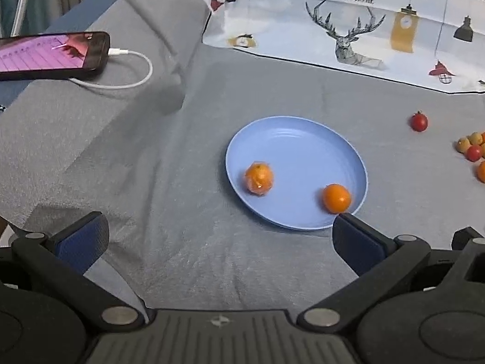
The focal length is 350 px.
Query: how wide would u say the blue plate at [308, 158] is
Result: approximately 7.7 inches
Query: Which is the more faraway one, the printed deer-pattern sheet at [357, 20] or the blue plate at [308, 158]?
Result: the printed deer-pattern sheet
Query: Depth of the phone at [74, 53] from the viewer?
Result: approximately 13.5 inches
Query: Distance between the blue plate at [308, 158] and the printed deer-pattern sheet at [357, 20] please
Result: approximately 17.0 inches
